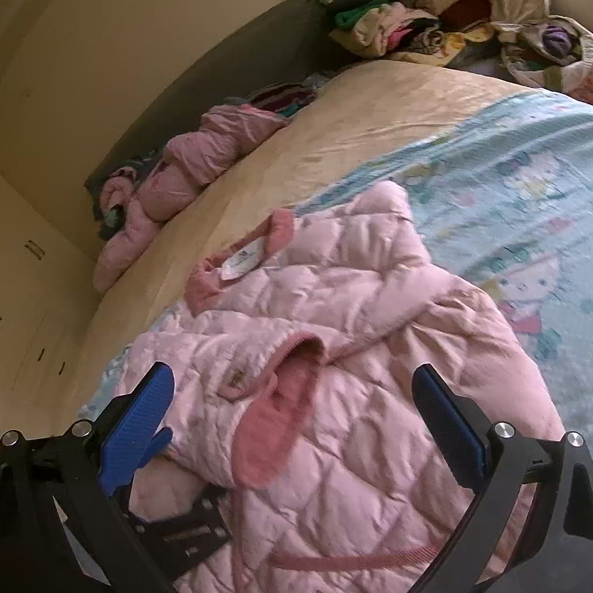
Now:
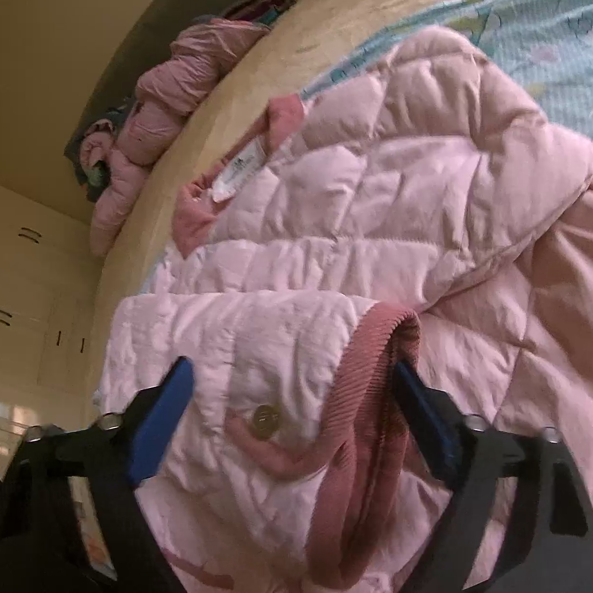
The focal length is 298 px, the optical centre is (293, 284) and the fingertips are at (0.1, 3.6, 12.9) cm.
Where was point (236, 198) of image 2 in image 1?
[239, 282]
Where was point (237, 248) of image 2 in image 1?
[236, 317]
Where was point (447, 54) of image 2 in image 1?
[382, 213]
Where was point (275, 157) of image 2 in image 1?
[268, 262]
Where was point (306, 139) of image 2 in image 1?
[289, 257]
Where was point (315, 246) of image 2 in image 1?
[280, 323]
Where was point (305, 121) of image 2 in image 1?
[292, 240]
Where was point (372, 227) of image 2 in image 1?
[311, 317]
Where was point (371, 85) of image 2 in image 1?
[332, 228]
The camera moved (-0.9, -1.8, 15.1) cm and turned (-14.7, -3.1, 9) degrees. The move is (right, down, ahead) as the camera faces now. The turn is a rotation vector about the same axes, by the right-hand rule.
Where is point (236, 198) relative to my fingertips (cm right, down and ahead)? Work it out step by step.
In image 1: (239, 282)
Lens distortion: too large to triangulate
Depth ≈ 26.2 cm
Right of the camera ≈ -5.2 cm
Down from the camera ≈ -7.9 cm
Offset = (right, down, depth) − fingertips = (-5.2, -7.9, 26.2) − (0.1, 3.6, 12.9) = (-5.3, -11.5, 13.3) cm
If I closed now, would that point be between the fingertips? no
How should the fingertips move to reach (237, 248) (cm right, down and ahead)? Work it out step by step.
In image 1: (236, 317)
Lens distortion: small
With the camera's turn undone = (236, 317) rotated by (14.7, 3.1, -9) degrees = (252, 248)
Parallax in x = 252 − 237 = 15 px
Pixels from centre = 252 − 293 = -41 px
Depth = (focal length × move right − pixels from centre × move ahead) ÷ parallax = (298 × (-0.9) − (-41) × 15.1) ÷ 15 = (-268.2 − (-619.1)) ÷ 15 = 350.9 ÷ 15 = 23.4 cm
Right of the camera = (x − centre x) × depth ÷ focal length = (237 − 293) × 23.4 ÷ 298 = -4.4 cm
Down from the camera = (y − centre y) × depth ÷ focal length = (248 − 284) × 23.4 ÷ 298 = -2.8 cm
Offset = (right, down, depth) − fingertips = (-4.4, -2.8, 23.4) − (0.1, 3.6, 12.9) = (-4.5, -6.4, 10.5) cm
If I closed now, would that point be between the fingertips? no
